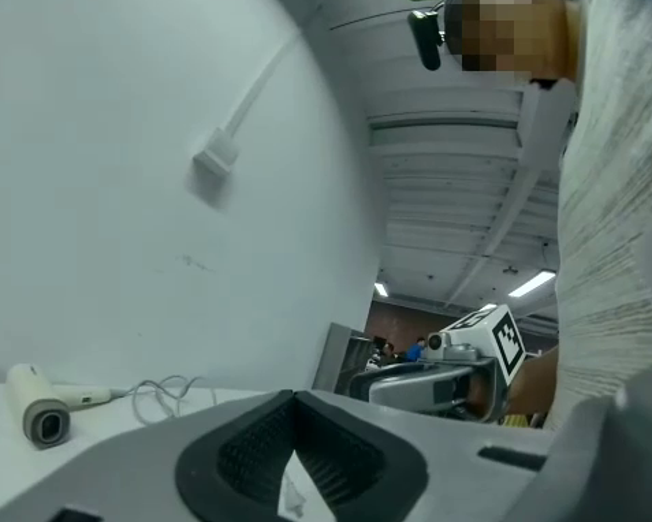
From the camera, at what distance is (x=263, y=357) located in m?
0.66

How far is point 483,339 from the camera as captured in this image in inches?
7.14

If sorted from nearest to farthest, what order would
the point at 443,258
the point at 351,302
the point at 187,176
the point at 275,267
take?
the point at 187,176 → the point at 275,267 → the point at 351,302 → the point at 443,258

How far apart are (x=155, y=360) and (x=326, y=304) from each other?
86.6 centimetres

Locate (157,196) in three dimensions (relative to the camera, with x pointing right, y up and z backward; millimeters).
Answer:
(-327, 144, -330)

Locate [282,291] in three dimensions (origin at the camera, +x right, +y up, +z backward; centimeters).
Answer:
(-15.9, -11.1, -73.5)

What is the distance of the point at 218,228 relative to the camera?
470 millimetres

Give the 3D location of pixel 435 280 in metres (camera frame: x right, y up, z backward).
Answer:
(2.059, -0.325, -3.724)

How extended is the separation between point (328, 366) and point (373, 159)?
5.224 feet

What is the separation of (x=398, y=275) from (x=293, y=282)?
3487 millimetres

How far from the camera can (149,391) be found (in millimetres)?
281

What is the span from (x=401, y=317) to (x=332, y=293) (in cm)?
357.8

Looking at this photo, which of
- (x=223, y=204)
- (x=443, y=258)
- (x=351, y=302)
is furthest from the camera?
(x=443, y=258)

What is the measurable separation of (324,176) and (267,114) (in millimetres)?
405

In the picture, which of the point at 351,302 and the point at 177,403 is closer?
the point at 177,403

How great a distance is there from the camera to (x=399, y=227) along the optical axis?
2.75 metres

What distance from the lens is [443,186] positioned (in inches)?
74.98

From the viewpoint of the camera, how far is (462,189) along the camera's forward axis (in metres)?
1.84

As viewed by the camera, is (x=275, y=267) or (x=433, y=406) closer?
(x=433, y=406)

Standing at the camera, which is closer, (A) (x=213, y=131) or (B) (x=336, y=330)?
(A) (x=213, y=131)

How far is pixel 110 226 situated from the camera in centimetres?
25.0

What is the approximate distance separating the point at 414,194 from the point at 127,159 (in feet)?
7.64

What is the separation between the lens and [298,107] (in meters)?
0.71
